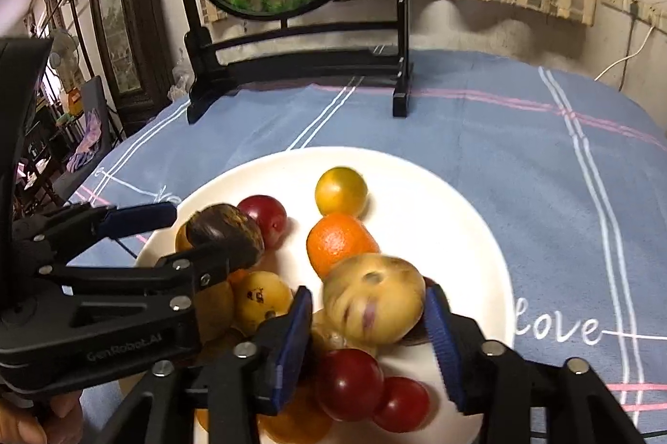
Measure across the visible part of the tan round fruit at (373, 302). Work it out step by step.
Physical size ≈ 3.9 cm
Opposite edges: (373, 253), (373, 345)
Size in the image = 345 - 253 = 92 px
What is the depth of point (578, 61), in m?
0.707
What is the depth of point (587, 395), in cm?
5.0
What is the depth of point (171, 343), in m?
0.079
